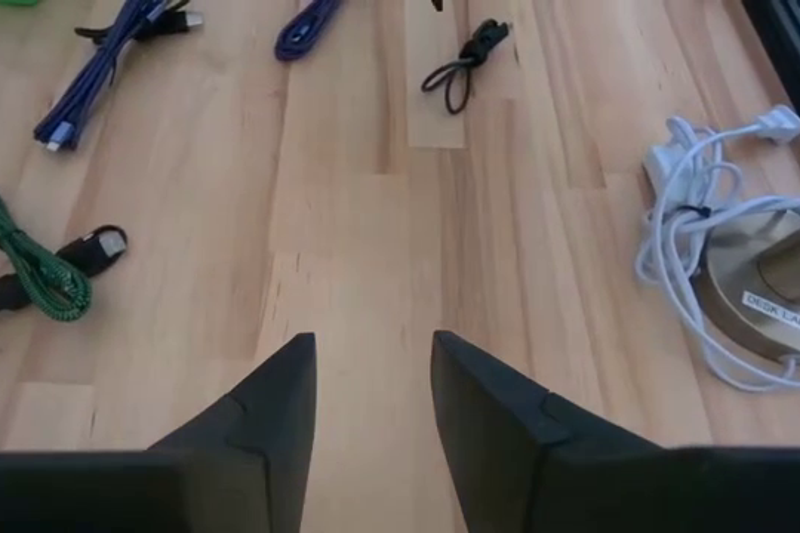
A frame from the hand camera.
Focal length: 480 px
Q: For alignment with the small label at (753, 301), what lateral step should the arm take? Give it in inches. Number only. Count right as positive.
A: 9.2
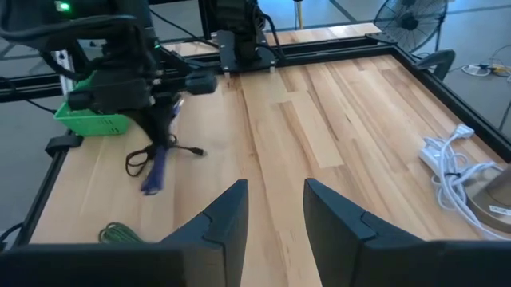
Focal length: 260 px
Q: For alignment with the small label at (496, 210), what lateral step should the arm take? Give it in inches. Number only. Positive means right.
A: 12.1
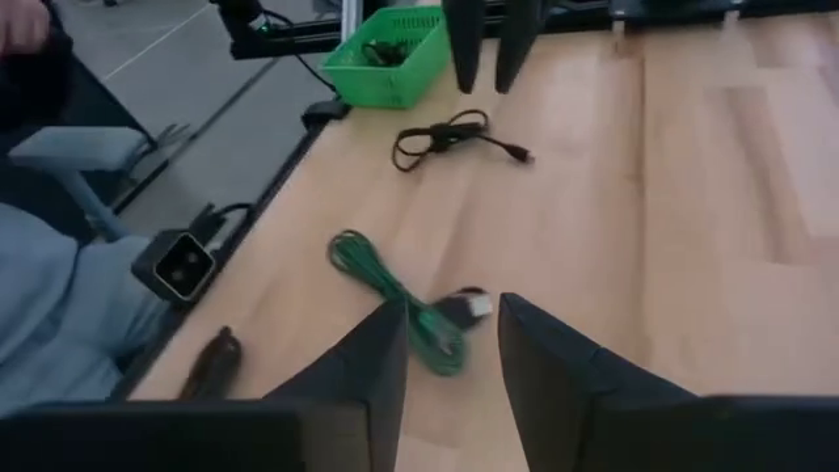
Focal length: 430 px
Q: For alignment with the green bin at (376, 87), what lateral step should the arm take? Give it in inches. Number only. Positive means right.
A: -2.1
